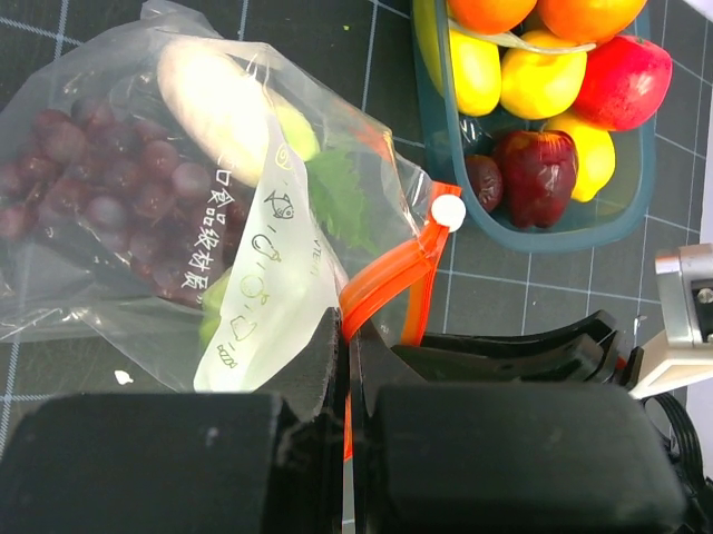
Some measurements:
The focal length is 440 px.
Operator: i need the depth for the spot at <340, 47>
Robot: 346 mm
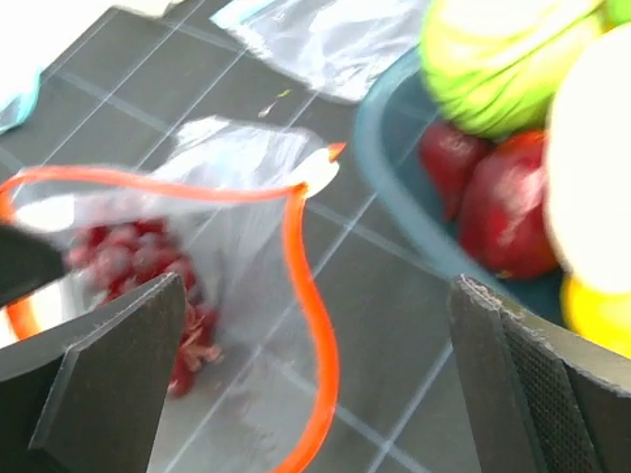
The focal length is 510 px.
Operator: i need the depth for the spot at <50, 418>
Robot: 80 mm
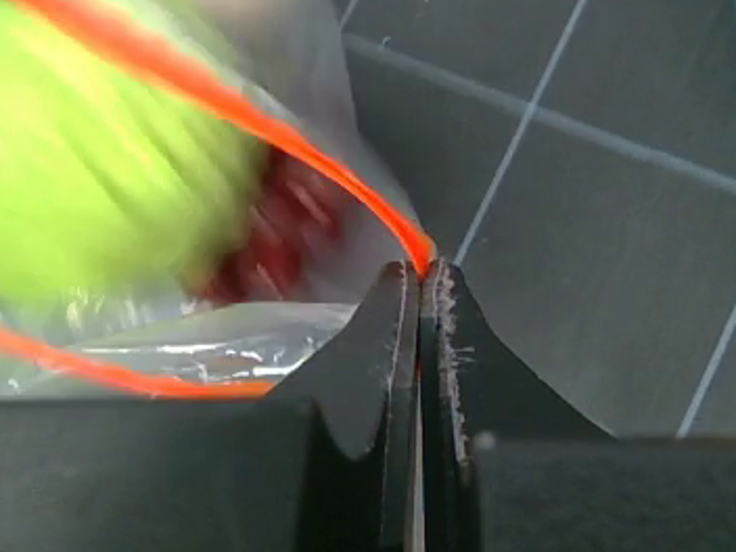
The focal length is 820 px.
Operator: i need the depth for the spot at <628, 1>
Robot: 330 mm
